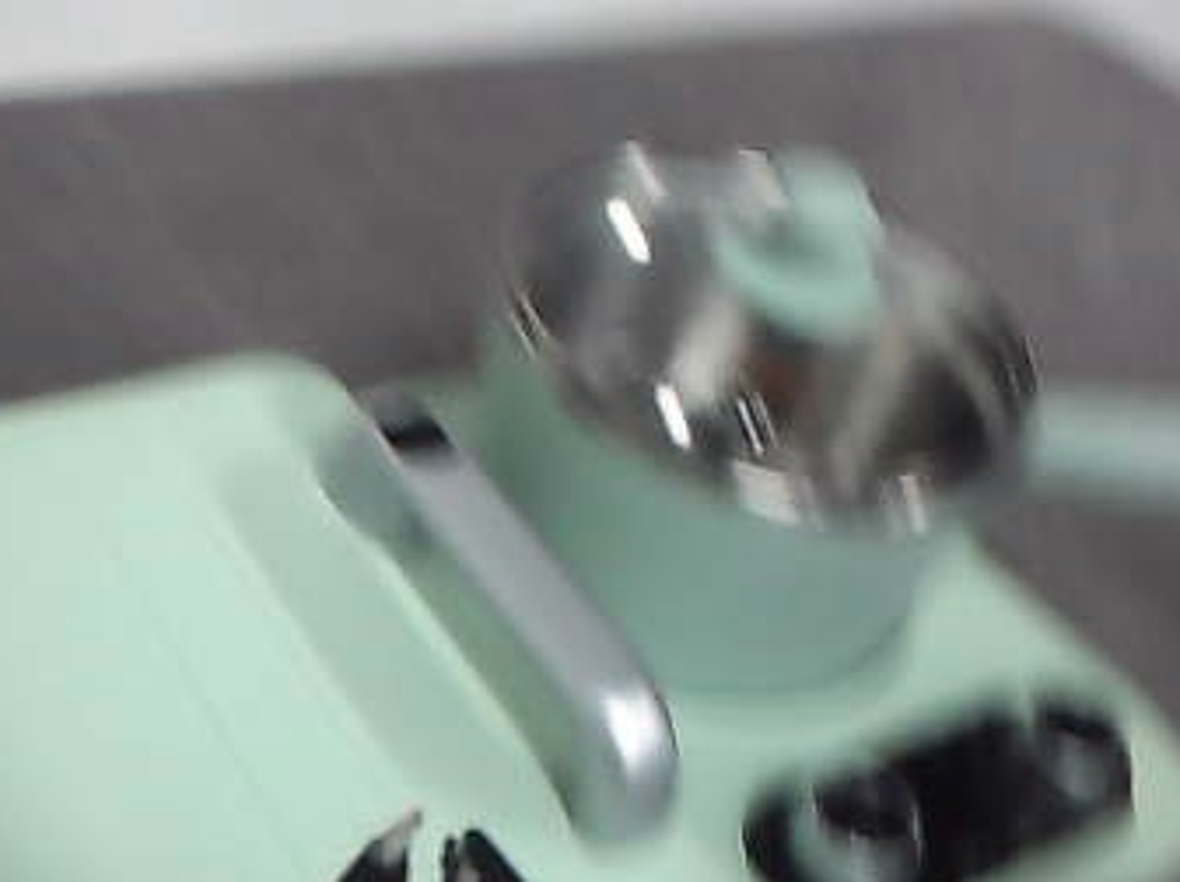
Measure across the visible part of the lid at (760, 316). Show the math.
True size ≈ 15.8 cm
Endpoints: (531, 196), (1015, 449)
Size in the image = √((1015 − 531)² + (449 − 196)²) = 546 px
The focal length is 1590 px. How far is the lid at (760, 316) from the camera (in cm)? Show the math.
Distance = focal length × true size ÷ size in the image = 1590 × 15.8 ÷ 546 = 46.0 cm
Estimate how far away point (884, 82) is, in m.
0.936
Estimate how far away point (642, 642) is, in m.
0.447
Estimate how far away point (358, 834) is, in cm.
36.8
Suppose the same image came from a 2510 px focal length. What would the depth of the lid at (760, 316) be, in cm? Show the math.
Distance = focal length × true size ÷ size in the image = 2510 × 15.8 ÷ 546 = 72.6 cm
